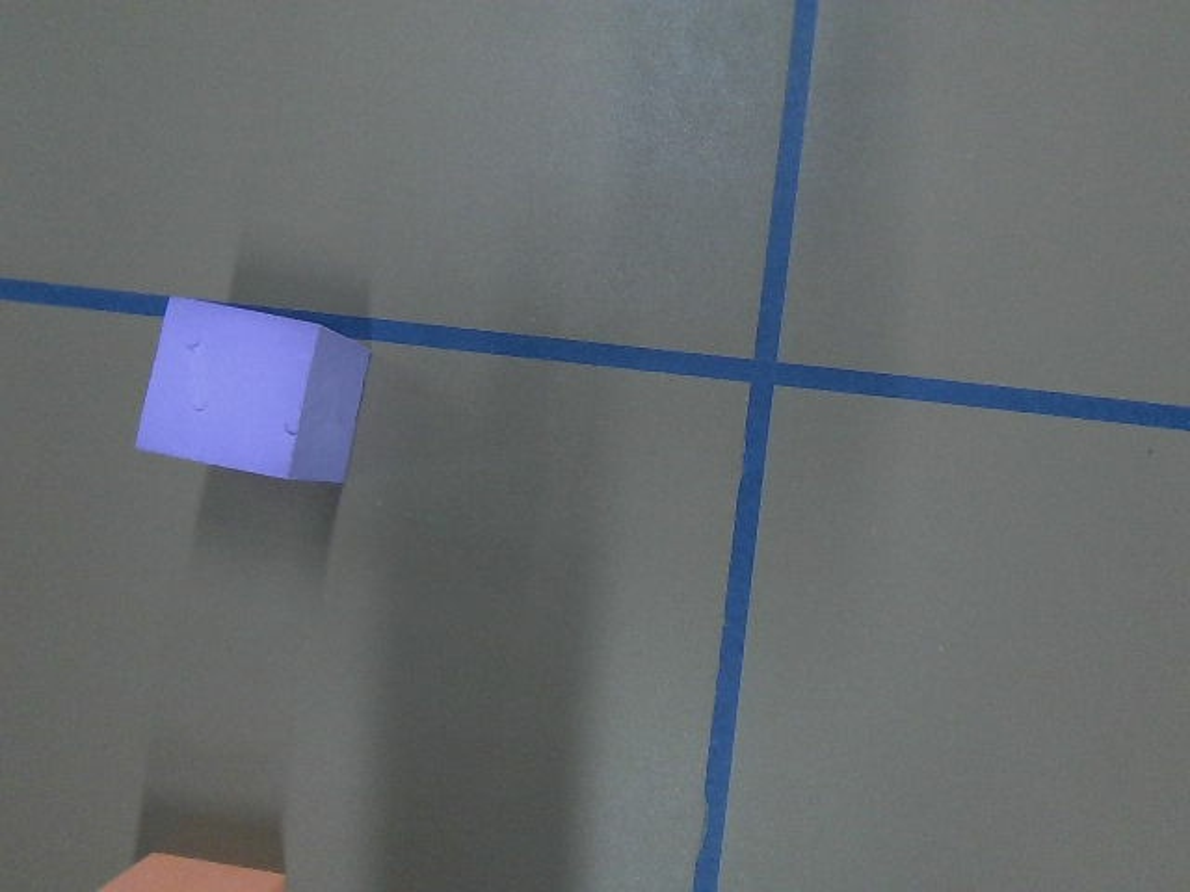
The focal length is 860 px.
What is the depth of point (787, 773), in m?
0.363
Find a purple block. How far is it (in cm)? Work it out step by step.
Location: (253, 391)
Endpoints: (154, 372), (356, 412)
Size in the image = sqrt((356 - 154)^2 + (412 - 372)^2) = 206 px
Physical size ≈ 8.1 cm
Depth = focal length * physical size / size in the image = 860 * 8.1 / 206 = 33.8 cm
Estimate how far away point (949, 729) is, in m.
0.362
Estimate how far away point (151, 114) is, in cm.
40.0
